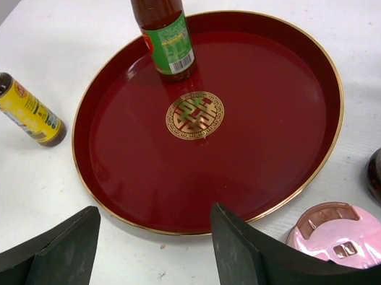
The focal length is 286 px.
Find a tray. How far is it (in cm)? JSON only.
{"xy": [257, 107], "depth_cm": 31.8}
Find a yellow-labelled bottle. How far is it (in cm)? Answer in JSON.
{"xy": [18, 100], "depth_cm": 32.0}
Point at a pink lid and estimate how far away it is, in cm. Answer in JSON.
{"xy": [340, 233], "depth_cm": 15.0}
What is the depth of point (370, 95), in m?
0.290
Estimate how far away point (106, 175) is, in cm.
33.7
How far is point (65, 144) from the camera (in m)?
0.386
